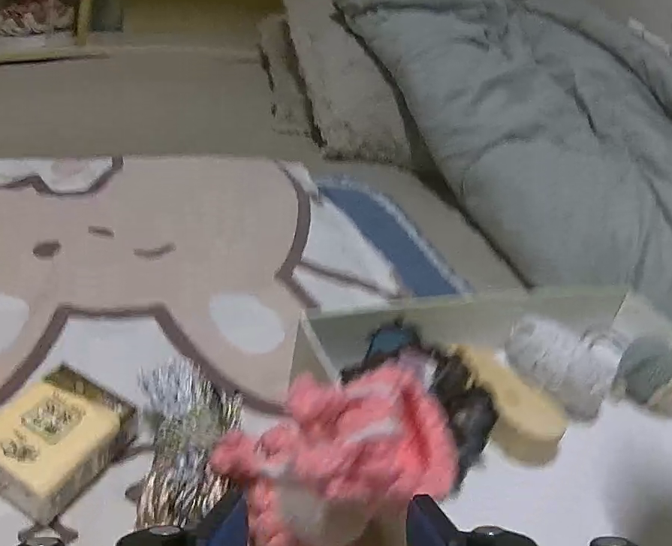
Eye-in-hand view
Give me the depth of the spot at (109, 171). Measure in millimeters. Tell me briefly.
Answer:
It's about 507 mm away.
Report the depth value at the spot at (15, 37). Measure in millimeters. Tell me briefly.
Answer:
Its depth is about 903 mm.
Tell me if the spot at (519, 10) is farther away than the spot at (90, 265).
Answer:
Yes.
Give me the range from the camera to the spot at (140, 6). Measure in millimeters. Tell me briefly.
Answer:
1131 mm from the camera.
Which one's further back, the spot at (338, 219) or the spot at (525, 450)? Tell me briefly.
Answer:
I think the spot at (338, 219).
Now find how far the spot at (525, 450) is from the spot at (15, 37). Measure in millimeters. Tell me briefly.
Answer:
About 1111 mm.
